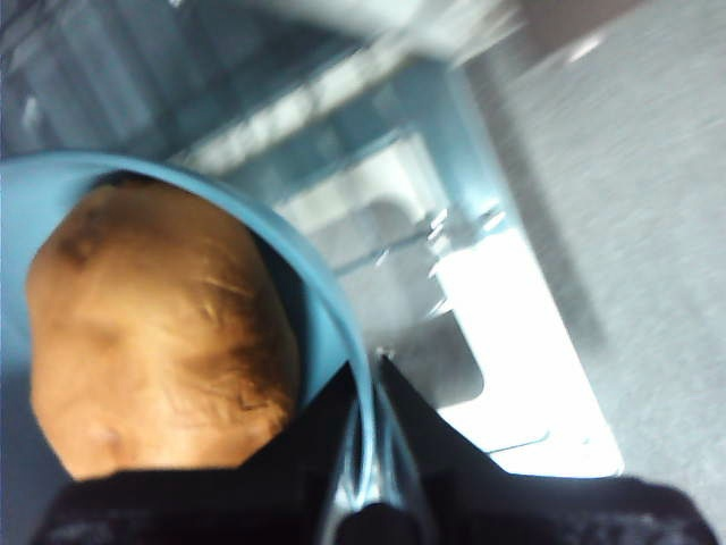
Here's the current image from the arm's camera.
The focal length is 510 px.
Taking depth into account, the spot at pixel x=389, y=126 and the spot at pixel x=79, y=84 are 159 mm apart.
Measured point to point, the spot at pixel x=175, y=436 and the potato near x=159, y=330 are 23 mm apart.
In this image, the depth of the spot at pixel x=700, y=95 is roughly 191 mm.
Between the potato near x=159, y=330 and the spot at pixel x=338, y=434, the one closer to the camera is the spot at pixel x=338, y=434.
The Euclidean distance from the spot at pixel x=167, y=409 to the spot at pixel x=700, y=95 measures 208 mm.
